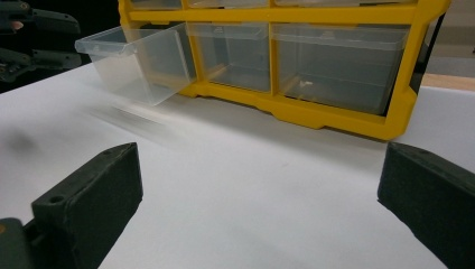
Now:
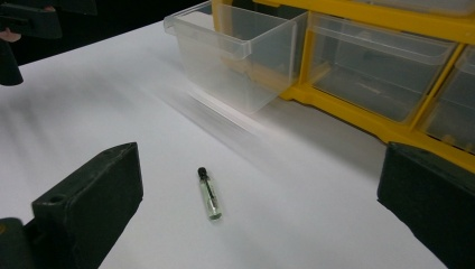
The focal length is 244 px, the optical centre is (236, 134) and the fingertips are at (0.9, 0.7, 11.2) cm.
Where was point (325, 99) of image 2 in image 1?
[217, 88]
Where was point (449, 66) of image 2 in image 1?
[271, 40]
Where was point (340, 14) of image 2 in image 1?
[205, 19]
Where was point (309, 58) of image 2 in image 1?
[199, 60]
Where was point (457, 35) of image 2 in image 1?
[263, 17]
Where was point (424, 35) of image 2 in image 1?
[250, 22]
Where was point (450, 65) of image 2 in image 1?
[271, 39]
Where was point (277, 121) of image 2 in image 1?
[182, 112]
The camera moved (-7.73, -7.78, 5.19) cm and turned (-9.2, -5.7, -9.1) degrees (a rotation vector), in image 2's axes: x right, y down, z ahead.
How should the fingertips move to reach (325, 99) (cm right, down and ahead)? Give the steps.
Same point in image 1: (217, 88)
Lens distortion: small
With the camera's turn undone = (217, 88) rotated by (9.2, 5.7, 9.1) degrees = (252, 45)
Parallax in x = 252 - 325 = -73 px
Pixels from centre = 252 - 236 = 16 px
Depth = (focal length * move right - pixels from centre * move ahead) / parallax = (244 * (-7.73) - 16 * 5.19) / (-73) = (-1886.12 - 83.04) / (-73) = -1969.16 / (-73) = 27.0 cm
Right of the camera = (x - centre x) * depth / focal length = (325 - 236) * 27.0 / 244 = 9.8 cm
Down from the camera = (y - centre y) * depth / focal length = (99 - 134) * 27.0 / 244 = -3.9 cm
From the fingertips = (right, down, depth) - fingertips = (9.8, -3.9, 27.0) - (0.9, 0.7, 11.2) = (8.9, -4.6, 15.8) cm
Is that point where the fingertips would close? no
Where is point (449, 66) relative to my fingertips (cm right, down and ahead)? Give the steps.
Same point in image 1: (271, 40)
Lens distortion: small
With the camera's turn undone = (271, 40) rotated by (9.2, 5.7, 9.1) degrees = (319, -1)
Parallax in x = 319 - 449 = -130 px
Pixels from centre = 319 - 236 = 83 px
Depth = (focal length * move right - pixels from centre * move ahead) / parallax = (244 * (-7.73) - 83 * 5.19) / (-130) = (-1886.12 - 430.77) / (-130) = -2316.89 / (-130) = 17.8 cm
Right of the camera ~ 15.7 cm
Down from the camera ~ -5.0 cm
From the fingertips = (right, down, depth) - fingertips = (15.7, -5.0, 17.8) - (0.9, 0.7, 11.2) = (14.8, -5.7, 6.6) cm
Is that point where the fingertips would close? no
